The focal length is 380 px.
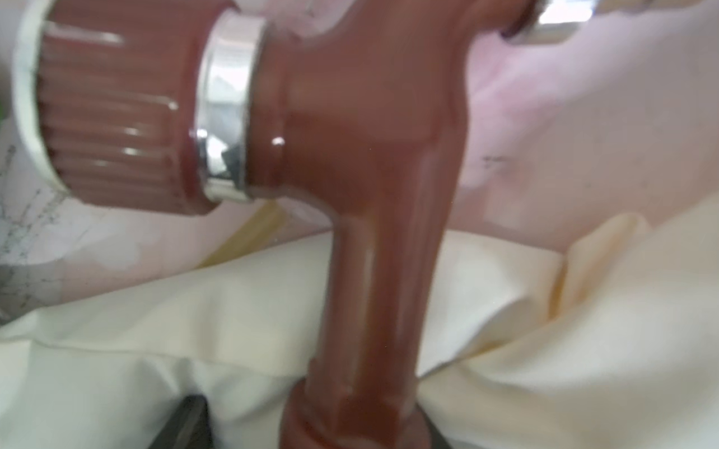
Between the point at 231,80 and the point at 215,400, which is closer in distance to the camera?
the point at 231,80

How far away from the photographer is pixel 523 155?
9.5 cm

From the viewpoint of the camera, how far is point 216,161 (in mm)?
56

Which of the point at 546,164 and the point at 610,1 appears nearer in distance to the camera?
the point at 610,1

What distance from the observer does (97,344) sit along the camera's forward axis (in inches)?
3.25

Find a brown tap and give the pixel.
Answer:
[378, 166]

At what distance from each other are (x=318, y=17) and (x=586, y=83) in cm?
5.8

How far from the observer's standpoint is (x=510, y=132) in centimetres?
9.2

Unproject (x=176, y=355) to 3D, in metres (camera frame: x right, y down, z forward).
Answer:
(-0.041, 0.027, 0.080)

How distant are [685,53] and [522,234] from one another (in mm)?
46

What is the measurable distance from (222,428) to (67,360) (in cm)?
4.1

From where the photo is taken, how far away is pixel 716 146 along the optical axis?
0.097 metres

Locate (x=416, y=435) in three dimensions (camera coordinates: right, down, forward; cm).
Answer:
(1.0, 3.6, 7.4)

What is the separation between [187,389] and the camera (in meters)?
0.082

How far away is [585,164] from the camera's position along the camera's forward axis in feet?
0.318

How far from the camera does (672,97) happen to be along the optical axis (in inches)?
3.58
